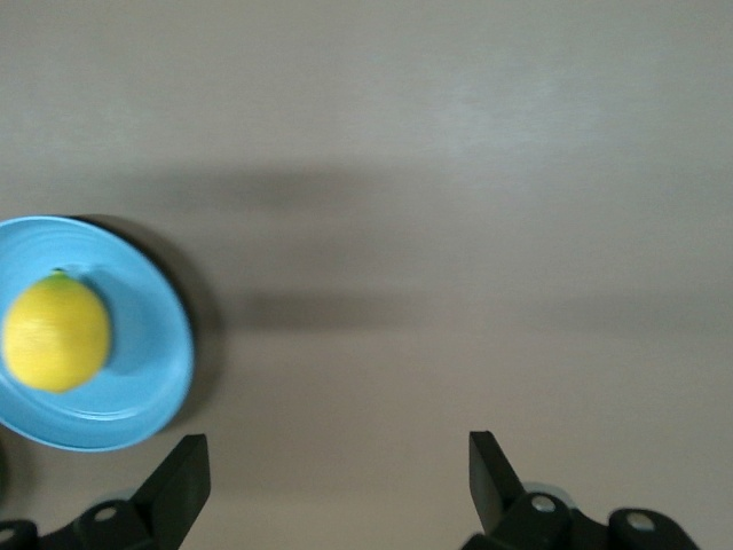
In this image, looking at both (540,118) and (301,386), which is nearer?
(540,118)

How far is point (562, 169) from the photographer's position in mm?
316

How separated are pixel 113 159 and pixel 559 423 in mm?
413

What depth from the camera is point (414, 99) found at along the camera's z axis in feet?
1.017

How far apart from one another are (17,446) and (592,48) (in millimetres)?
580

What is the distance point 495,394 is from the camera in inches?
14.40

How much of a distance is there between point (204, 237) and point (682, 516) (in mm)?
472

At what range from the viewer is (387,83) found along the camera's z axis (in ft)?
1.010

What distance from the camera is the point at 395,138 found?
0.317 meters

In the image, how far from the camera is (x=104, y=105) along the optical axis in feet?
1.059

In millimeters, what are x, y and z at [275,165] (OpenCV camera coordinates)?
(-69, -82, 327)

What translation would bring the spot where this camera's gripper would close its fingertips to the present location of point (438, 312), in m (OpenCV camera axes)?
(0.065, -0.032, 0.186)

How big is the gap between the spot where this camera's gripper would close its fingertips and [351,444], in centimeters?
23.8

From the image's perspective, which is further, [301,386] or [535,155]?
[301,386]

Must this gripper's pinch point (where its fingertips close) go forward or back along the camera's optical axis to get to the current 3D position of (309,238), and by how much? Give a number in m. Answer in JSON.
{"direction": "forward", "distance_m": 0.177}

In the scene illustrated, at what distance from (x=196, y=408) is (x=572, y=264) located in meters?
0.333

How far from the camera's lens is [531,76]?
0.302 meters

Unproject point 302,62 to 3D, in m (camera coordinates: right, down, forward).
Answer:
(-0.046, -0.149, 0.307)

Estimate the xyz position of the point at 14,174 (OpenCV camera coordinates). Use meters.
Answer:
(-0.275, -0.079, 0.340)

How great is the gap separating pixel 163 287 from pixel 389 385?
0.197 m

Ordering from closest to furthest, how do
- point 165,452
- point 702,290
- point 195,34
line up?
point 195,34
point 702,290
point 165,452

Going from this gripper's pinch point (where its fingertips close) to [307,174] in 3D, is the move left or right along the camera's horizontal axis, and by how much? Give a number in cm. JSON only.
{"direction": "left", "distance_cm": 3.5}

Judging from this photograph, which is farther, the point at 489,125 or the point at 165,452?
the point at 165,452

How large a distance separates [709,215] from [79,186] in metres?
0.473

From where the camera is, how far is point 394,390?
1.214ft

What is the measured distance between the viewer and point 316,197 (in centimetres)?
33.2

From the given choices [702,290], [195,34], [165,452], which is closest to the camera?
[195,34]
